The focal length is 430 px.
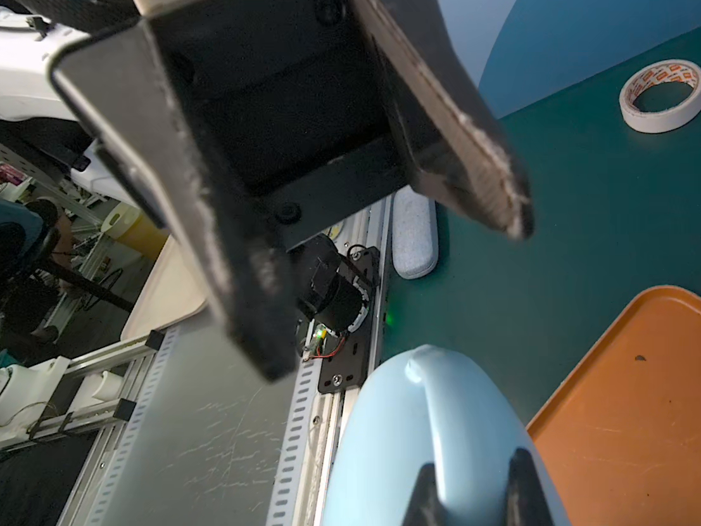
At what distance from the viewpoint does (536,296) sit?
43.9 centimetres

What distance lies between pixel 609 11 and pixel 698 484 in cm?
53.6

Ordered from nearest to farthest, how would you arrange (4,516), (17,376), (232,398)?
1. (232,398)
2. (4,516)
3. (17,376)

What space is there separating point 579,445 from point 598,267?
168mm

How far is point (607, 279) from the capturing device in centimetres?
39.2

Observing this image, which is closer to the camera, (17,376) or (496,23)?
(496,23)

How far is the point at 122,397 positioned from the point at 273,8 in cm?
86.0

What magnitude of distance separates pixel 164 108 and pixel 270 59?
32 millimetres

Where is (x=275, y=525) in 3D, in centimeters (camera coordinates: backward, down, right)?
(-52.7, 27.1, -7.5)

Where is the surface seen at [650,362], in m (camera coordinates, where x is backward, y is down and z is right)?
(-0.330, 0.083, 0.262)

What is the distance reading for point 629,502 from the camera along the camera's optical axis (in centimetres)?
30.1

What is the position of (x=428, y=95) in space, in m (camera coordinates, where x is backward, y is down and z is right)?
(-0.089, -0.034, 0.017)

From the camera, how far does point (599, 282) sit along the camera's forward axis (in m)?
0.396

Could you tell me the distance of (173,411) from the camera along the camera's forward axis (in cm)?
77.1

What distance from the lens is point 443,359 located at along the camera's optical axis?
109mm

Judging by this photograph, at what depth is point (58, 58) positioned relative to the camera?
11.0cm

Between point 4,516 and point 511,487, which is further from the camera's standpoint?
point 4,516

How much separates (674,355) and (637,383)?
0.038 m

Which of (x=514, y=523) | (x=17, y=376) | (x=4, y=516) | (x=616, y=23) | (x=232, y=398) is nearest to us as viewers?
(x=514, y=523)

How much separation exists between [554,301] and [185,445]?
563mm

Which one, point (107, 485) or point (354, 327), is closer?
point (354, 327)

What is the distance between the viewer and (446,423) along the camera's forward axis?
0.093 metres

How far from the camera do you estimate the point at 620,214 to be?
0.415 meters
